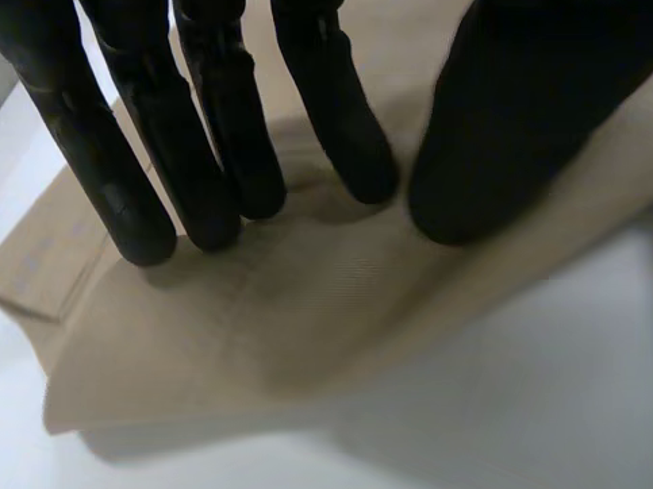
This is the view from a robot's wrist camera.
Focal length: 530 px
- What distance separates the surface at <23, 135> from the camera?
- around 440 mm
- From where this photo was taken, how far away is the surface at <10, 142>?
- around 447 mm
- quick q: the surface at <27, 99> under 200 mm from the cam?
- no
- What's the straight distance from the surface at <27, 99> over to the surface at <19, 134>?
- around 61 mm
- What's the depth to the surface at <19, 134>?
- around 446 mm
